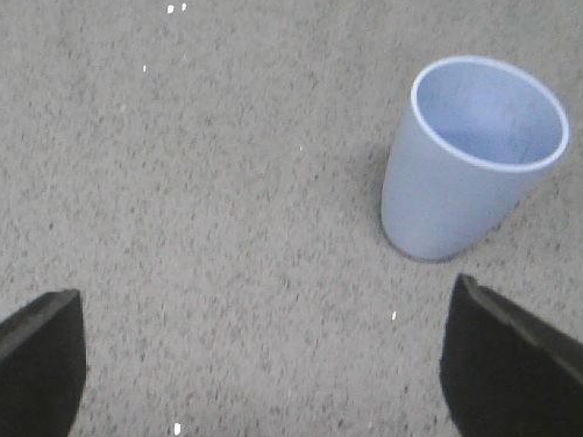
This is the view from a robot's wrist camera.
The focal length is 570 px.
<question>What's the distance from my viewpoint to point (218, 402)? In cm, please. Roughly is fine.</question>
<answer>It's about 29 cm away.</answer>
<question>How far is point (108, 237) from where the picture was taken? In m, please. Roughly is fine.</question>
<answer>0.34 m from the camera.</answer>
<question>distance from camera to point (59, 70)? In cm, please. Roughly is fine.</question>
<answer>It's roughly 41 cm from the lens.</answer>
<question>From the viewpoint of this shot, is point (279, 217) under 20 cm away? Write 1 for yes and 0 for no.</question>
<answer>0</answer>
